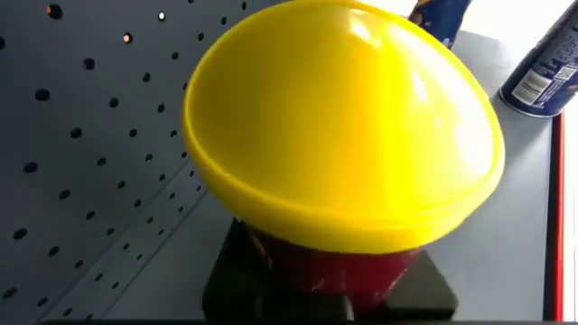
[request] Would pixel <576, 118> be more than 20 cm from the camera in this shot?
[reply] yes
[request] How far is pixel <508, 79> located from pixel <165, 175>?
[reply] 40.0 cm
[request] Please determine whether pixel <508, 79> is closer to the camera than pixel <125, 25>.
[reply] no
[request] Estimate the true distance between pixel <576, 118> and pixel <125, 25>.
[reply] 46.6 cm
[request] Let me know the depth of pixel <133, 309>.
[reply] 23.4 cm
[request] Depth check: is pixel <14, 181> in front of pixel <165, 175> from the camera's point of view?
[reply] yes
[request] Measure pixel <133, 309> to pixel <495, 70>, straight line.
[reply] 50.1 cm
